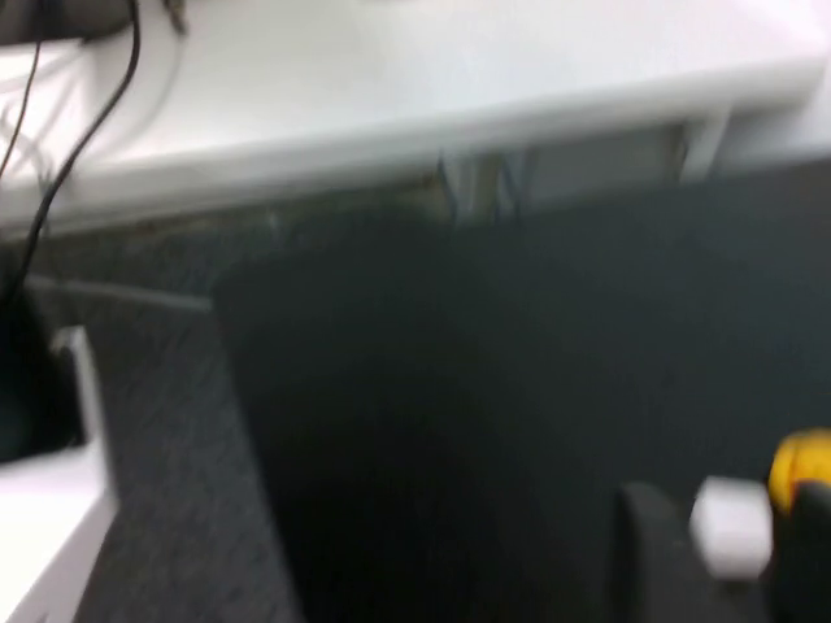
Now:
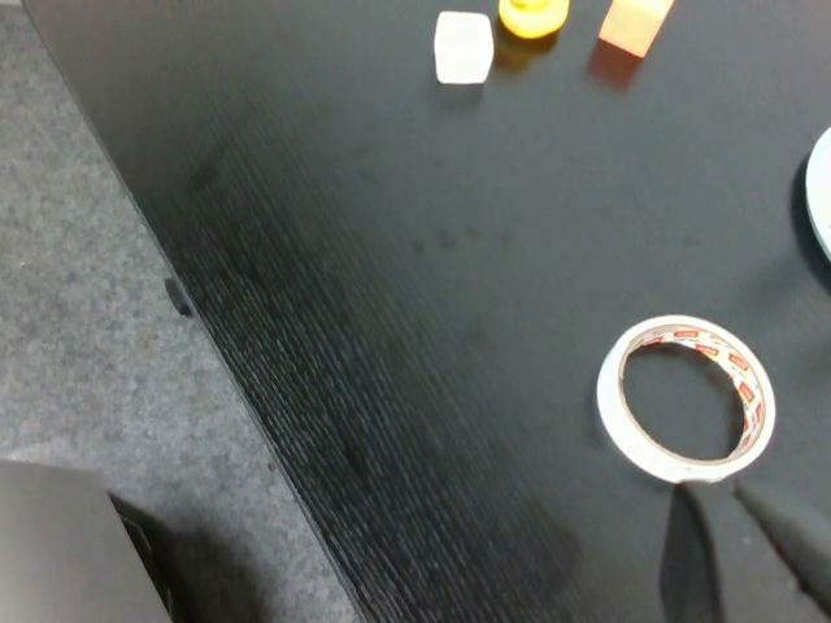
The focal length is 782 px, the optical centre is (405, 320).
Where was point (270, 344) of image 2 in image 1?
out of view
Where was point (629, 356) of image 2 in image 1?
out of view
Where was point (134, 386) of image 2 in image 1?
out of view
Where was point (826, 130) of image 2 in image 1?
out of view
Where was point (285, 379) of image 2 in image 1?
out of view
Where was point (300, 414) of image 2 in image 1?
out of view
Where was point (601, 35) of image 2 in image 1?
out of view
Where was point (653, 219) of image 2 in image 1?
out of view
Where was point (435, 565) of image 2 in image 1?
out of view
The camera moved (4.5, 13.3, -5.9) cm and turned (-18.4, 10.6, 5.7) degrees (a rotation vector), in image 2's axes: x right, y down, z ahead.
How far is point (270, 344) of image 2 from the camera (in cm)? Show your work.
In image 1: out of view, so can't triangulate
Depth ≈ 42.6 cm
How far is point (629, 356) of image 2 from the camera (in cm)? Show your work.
In image 1: out of view, so can't triangulate
Depth ≈ 44.9 cm
